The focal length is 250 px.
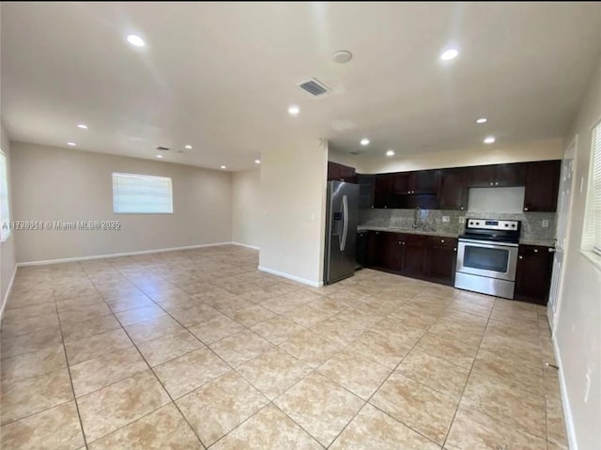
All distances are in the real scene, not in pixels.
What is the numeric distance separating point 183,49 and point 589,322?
11.0ft

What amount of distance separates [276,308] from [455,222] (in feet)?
13.3

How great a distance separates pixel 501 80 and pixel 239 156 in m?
4.93

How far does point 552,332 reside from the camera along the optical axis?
290 cm

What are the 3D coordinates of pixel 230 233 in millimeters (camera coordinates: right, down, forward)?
(-2535, 306, 8883)

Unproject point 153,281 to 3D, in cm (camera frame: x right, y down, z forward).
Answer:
(-274, 105, 457)

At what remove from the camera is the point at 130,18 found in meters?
1.44

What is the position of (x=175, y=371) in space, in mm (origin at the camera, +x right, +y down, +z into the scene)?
(-1094, 1278, 2139)

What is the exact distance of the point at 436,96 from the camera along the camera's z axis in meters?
2.50

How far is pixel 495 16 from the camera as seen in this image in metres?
1.35

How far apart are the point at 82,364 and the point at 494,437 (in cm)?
329

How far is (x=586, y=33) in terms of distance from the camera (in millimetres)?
1562

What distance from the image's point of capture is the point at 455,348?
2596 mm

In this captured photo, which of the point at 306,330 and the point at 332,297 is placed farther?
the point at 332,297

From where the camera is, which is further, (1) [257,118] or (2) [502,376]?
(1) [257,118]

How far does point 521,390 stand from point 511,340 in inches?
38.3

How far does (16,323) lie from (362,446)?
3979 millimetres

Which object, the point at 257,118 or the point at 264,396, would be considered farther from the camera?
the point at 257,118

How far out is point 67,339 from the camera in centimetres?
260

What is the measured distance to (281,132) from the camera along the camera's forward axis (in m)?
3.90

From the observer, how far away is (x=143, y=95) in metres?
2.69

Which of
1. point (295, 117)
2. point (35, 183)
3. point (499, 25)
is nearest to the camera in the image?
point (499, 25)

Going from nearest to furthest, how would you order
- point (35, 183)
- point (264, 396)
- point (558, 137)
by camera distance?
point (264, 396) < point (558, 137) < point (35, 183)
